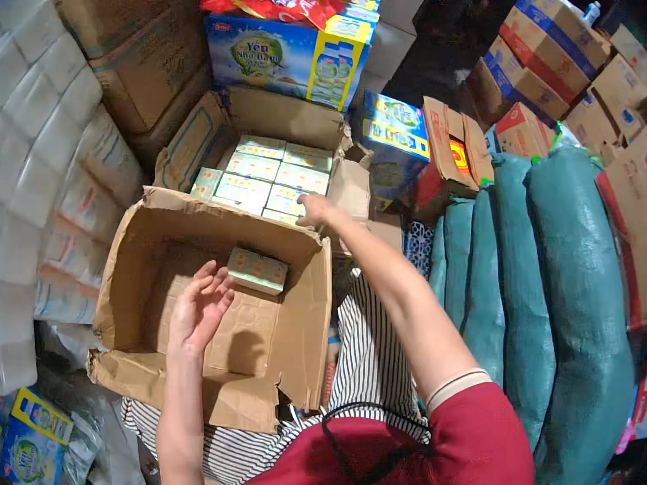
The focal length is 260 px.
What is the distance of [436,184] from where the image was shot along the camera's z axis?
38.45 inches

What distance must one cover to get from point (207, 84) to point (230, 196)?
1.052ft

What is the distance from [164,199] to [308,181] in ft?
1.306

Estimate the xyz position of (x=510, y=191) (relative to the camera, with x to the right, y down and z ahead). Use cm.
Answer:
(53.2, -14.3, 58.0)

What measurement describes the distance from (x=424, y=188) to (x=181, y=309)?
3.167ft

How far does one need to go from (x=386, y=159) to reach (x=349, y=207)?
0.899ft

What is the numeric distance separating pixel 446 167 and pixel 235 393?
35.78 inches

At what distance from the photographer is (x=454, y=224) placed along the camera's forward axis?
869 mm

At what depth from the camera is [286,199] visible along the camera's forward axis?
651 mm

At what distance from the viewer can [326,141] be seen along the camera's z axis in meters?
0.693

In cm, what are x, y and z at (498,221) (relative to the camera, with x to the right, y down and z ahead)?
(51.7, -6.3, 63.5)

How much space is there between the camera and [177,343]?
0.271 meters

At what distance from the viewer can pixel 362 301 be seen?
0.461 meters

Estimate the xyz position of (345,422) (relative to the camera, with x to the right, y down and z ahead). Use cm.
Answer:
(4.3, 31.0, 36.9)

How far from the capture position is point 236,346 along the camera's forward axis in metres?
0.572

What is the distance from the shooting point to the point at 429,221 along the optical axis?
3.526ft

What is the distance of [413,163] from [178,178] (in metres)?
0.650

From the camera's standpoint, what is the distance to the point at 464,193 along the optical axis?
2.713 feet
